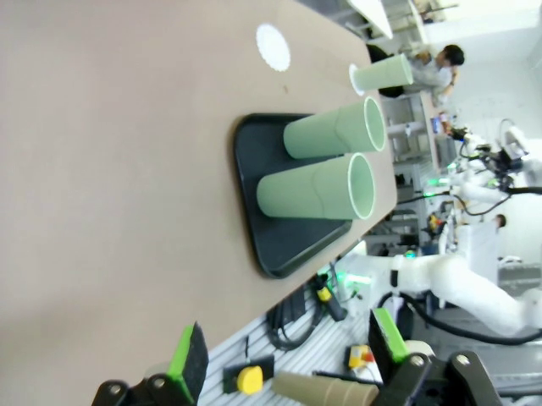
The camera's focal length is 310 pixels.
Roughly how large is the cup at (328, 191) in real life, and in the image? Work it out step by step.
Physical size ~ 17.3 cm
Edge pixels: (259, 204), (374, 183)
Apparent size = sqrt((374 - 259)**2 + (204 - 183)**2) = 117 px
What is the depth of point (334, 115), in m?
0.45
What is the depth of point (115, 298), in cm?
28.7
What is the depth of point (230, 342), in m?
0.59
